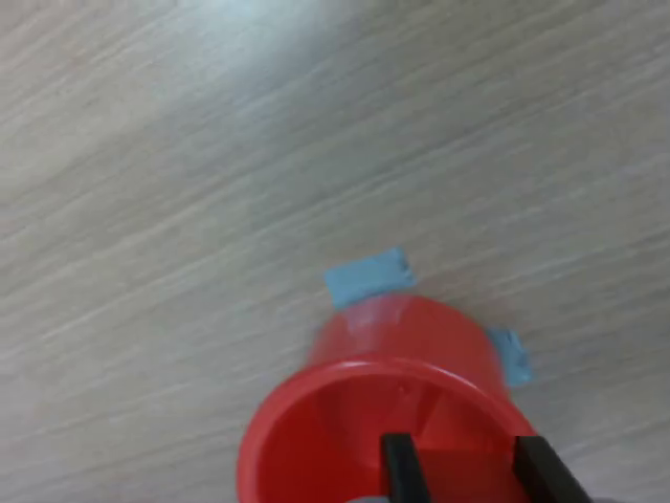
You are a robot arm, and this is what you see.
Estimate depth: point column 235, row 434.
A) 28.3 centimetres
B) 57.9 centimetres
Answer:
A)
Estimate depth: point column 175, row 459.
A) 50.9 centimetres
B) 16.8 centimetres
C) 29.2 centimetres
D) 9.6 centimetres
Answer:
C)
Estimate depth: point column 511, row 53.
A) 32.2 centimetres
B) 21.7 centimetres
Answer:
B)
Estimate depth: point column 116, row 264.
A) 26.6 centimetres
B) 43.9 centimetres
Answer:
A)
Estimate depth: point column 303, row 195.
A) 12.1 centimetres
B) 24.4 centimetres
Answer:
B)
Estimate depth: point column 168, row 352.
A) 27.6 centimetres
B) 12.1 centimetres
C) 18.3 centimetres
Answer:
A)
